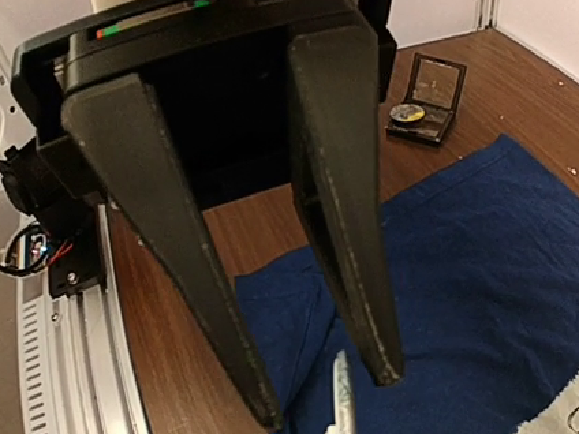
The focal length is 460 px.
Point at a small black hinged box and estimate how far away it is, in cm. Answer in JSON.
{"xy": [422, 118], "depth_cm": 56.5}
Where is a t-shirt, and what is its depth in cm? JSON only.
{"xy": [578, 423], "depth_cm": 32.5}
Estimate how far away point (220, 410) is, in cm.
35.3
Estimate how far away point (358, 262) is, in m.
0.091
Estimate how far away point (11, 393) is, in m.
0.355
